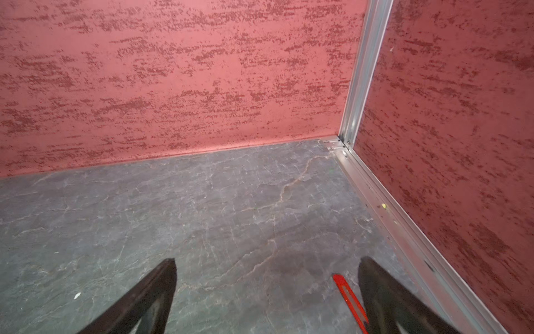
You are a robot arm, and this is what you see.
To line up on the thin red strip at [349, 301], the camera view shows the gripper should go down.
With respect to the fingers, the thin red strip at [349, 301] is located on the right.
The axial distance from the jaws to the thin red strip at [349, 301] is 8 cm.
